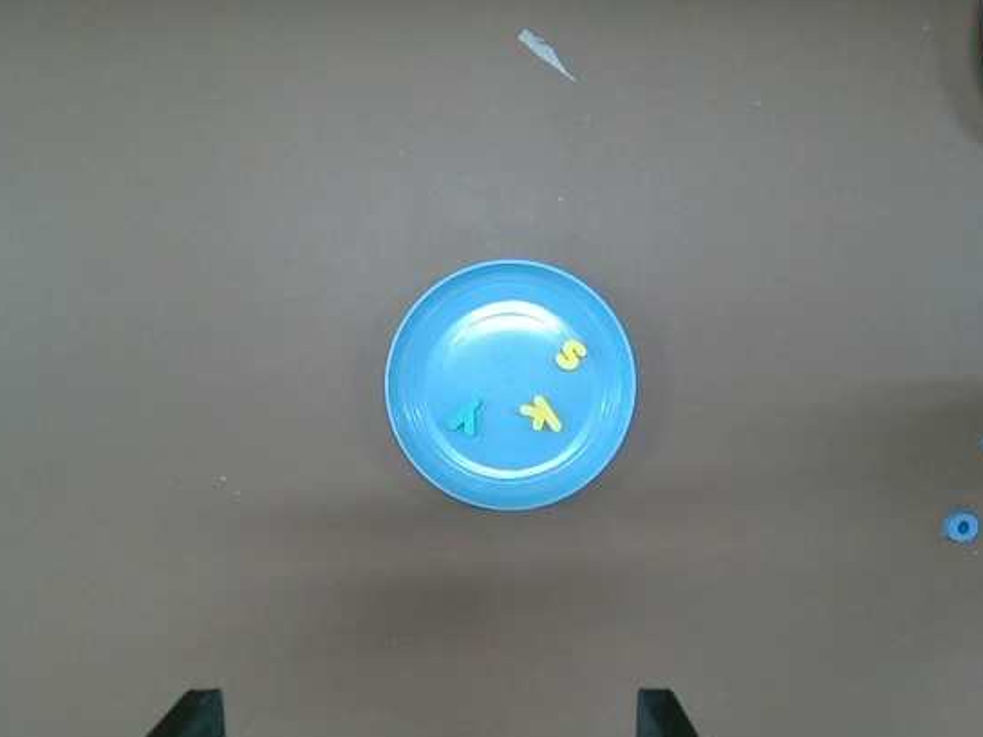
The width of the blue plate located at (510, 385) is 19.7 cm.
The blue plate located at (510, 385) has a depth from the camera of 56.9 cm.
